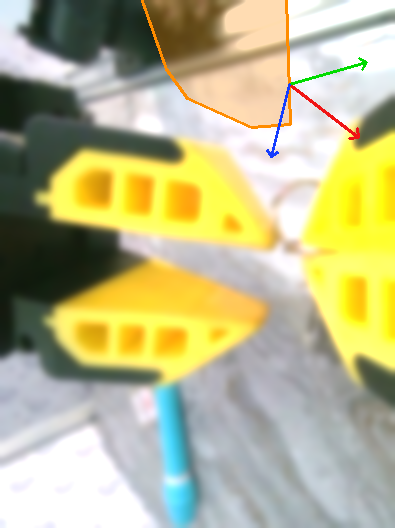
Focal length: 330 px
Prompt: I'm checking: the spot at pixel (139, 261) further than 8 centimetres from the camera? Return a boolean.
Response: True

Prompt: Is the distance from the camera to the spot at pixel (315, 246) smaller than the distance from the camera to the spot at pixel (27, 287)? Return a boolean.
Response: True

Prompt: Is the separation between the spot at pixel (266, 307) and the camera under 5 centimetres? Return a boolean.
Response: False

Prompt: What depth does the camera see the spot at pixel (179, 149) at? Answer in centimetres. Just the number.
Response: 8.2

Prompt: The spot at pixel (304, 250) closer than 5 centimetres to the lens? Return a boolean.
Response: False

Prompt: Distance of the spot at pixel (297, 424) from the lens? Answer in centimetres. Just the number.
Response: 32.5

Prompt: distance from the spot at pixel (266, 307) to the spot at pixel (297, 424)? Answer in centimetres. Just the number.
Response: 27.4

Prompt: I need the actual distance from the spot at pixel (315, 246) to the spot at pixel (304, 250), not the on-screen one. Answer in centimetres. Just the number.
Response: 0.5

